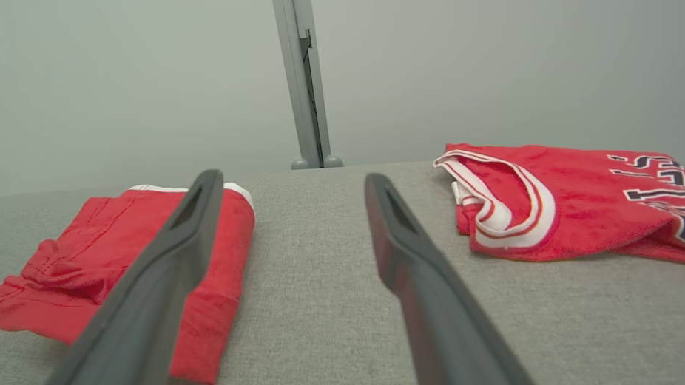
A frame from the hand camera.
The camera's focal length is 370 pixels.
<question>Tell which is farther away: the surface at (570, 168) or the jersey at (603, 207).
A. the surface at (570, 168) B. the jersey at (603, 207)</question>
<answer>A</answer>
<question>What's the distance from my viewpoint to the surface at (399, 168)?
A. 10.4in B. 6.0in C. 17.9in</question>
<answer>C</answer>
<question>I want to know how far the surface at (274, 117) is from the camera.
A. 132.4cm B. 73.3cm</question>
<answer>B</answer>
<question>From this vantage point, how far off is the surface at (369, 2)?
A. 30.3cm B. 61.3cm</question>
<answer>B</answer>
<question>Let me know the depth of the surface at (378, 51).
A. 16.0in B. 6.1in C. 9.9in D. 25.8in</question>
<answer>D</answer>
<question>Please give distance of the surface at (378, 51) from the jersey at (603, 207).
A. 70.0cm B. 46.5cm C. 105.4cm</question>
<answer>B</answer>
